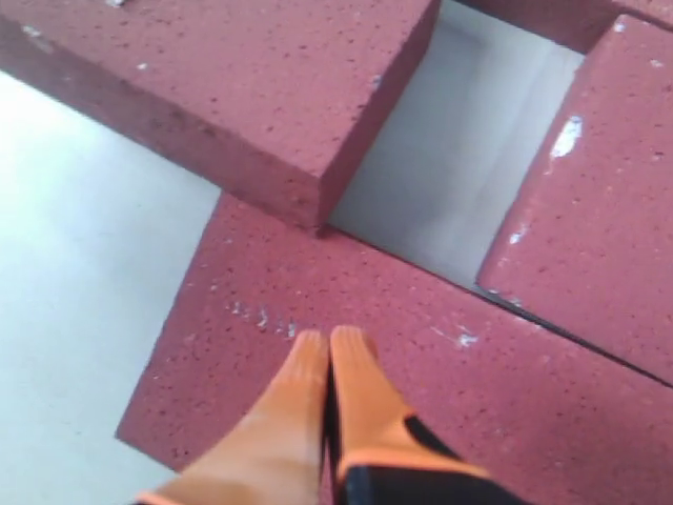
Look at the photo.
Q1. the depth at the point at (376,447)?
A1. 7.2 cm

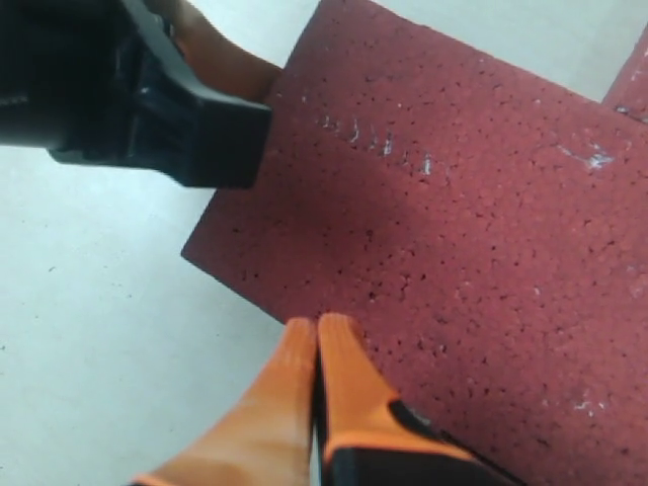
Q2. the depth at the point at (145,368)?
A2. 24.2 cm

